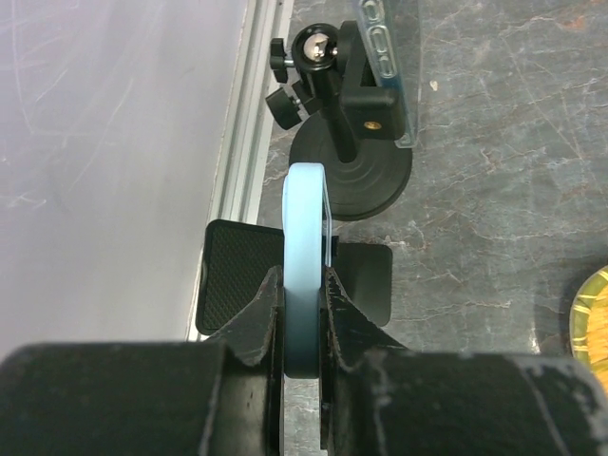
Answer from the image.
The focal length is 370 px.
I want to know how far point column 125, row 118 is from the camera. 11.3 in
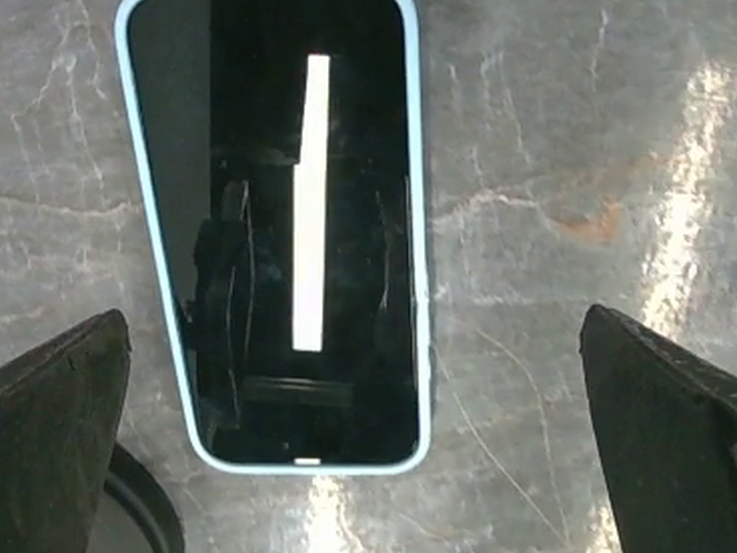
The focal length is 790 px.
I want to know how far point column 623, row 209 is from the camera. 8.4 in
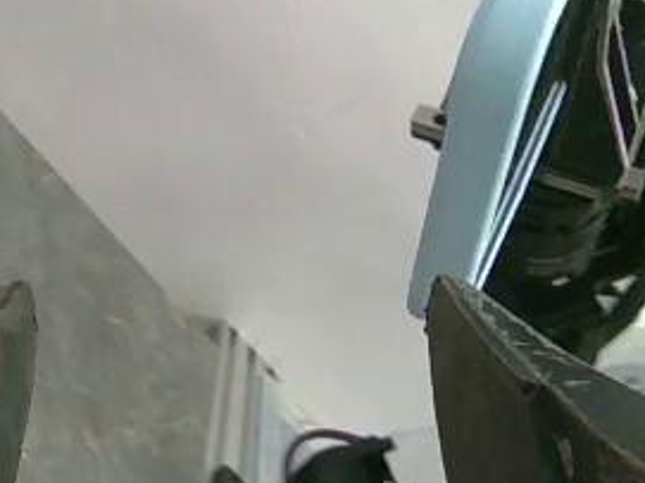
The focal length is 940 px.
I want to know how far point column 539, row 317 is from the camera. 17.0 in
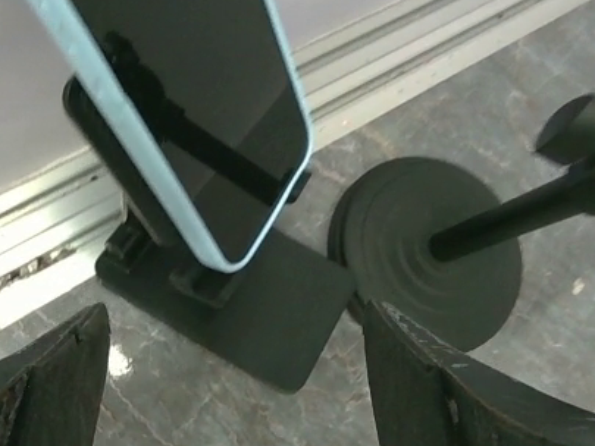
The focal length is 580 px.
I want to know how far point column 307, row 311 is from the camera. 10.9 in
